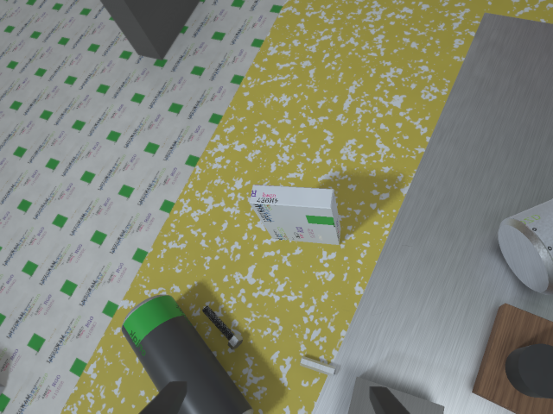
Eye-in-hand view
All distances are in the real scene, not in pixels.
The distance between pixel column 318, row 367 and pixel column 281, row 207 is 14.3 cm.
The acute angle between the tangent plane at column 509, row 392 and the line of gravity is 90°.
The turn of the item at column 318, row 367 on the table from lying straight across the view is 18°.
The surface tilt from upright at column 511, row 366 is 0°.
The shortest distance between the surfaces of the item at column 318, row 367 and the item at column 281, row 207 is 10.6 cm.
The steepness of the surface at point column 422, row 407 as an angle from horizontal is 0°.
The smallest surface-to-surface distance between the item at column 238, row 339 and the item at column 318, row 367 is 5.6 cm.
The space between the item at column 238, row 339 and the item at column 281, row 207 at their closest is 9.0 cm.
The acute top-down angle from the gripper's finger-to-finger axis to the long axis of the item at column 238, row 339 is 43°.
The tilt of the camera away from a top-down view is 26°.
